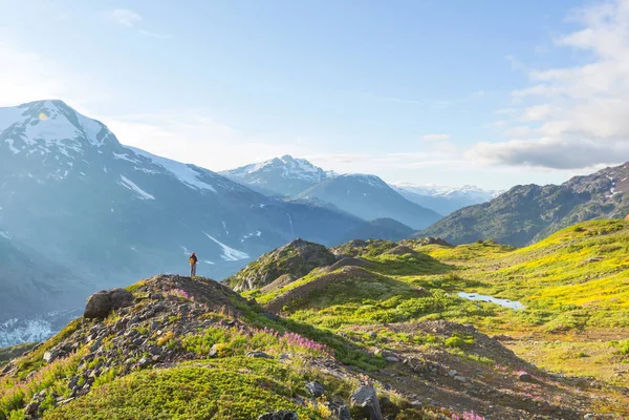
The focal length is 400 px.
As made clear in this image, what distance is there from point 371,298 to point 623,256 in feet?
128

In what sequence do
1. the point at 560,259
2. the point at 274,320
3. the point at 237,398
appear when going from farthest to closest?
the point at 560,259 → the point at 274,320 → the point at 237,398

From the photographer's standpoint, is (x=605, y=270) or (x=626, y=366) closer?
(x=626, y=366)

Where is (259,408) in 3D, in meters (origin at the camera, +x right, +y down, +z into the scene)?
(-1.11, 4.01, 8.07)

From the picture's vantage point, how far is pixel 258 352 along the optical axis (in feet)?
39.5

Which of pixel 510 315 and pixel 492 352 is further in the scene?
pixel 510 315

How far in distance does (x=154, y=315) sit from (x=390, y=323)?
23090mm

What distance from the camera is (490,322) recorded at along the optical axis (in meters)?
39.5

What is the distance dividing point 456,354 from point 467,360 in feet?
3.17

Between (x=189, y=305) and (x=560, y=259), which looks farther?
(x=560, y=259)

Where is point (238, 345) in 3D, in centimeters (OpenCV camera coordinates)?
(-246, 439, 1293)

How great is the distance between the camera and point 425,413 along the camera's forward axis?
1092 centimetres

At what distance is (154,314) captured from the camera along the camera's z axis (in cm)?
1697

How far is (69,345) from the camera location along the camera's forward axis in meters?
17.3

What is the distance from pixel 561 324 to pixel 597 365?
12343 mm

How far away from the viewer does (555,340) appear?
32.8 m

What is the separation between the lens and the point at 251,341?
13.4 metres

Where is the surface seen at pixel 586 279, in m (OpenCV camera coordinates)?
(37.36, 9.57, 54.88)

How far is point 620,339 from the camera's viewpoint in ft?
99.5

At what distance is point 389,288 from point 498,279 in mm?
27909

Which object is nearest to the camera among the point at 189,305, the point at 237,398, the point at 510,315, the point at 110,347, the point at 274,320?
the point at 237,398

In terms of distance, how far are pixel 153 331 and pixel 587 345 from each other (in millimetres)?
30102

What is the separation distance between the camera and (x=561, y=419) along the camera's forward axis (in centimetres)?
1466
